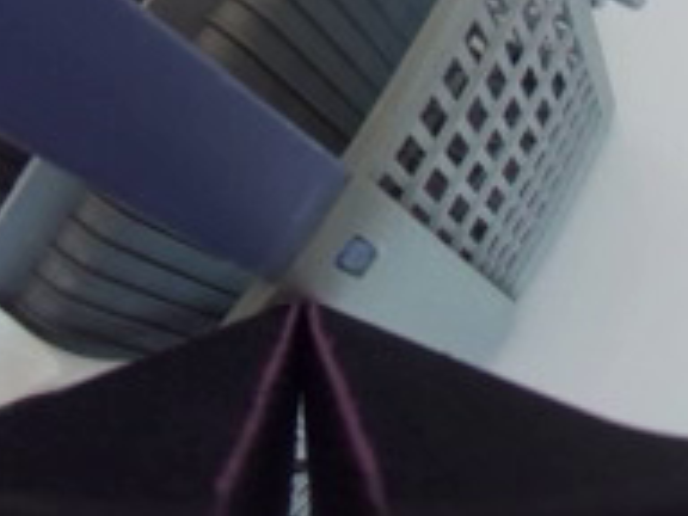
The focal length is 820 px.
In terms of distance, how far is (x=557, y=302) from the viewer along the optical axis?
8.28 inches

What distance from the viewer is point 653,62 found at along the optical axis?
0.699ft

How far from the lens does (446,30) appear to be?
0.117 m

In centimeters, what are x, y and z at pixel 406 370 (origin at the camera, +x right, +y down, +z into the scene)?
(0.6, 1.1, 7.8)

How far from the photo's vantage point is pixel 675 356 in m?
0.194

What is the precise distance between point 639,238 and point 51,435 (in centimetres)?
17.8

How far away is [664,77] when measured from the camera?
21.1 cm

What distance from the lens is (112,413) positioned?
2.56 inches

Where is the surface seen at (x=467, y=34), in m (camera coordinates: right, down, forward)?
(0.020, -0.035, 0.123)

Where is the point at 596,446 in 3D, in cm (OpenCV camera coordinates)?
(1.9, 1.5, 5.8)

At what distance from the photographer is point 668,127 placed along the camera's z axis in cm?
20.8

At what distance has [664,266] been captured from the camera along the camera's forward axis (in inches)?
7.88

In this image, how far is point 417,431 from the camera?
2.46 inches
